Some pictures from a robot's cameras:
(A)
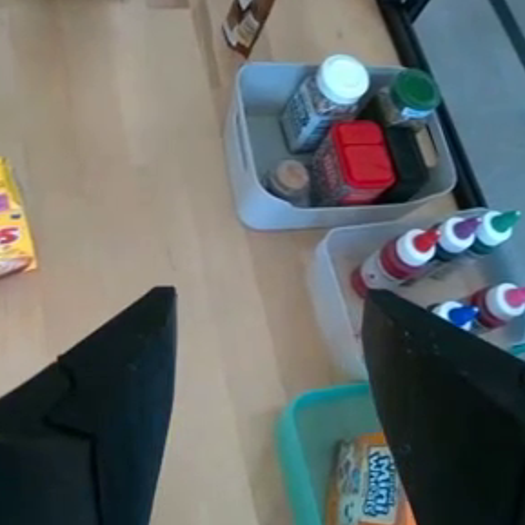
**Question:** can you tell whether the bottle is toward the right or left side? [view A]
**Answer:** Right.

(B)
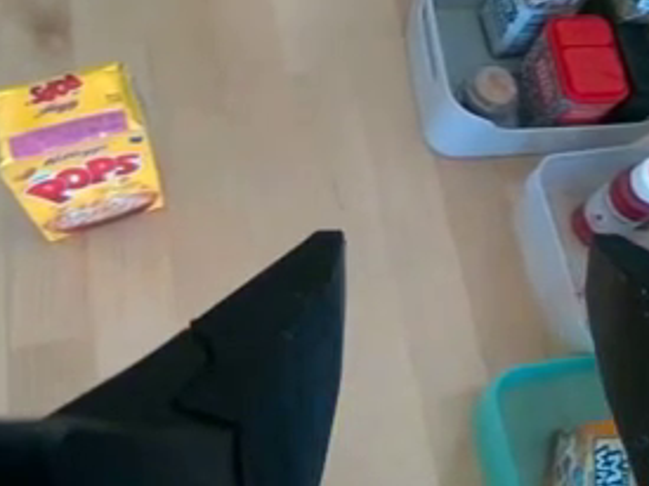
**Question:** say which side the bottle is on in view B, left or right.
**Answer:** Right.

